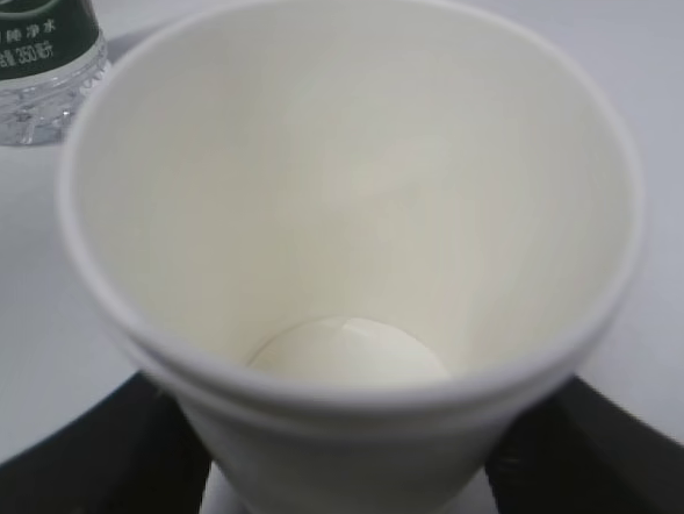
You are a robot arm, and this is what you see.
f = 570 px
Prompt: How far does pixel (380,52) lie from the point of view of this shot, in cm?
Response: 10.2

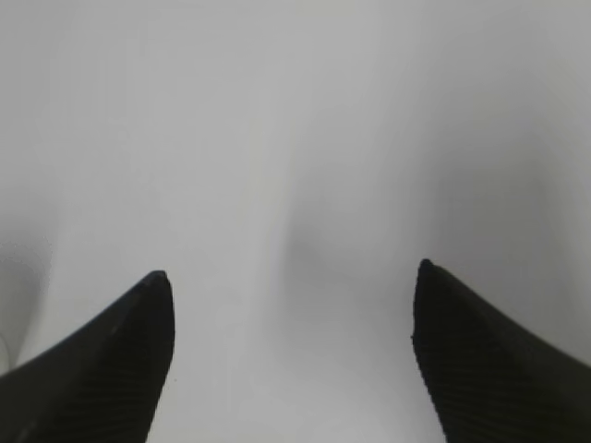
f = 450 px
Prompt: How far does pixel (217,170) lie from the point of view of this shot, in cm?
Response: 25.5

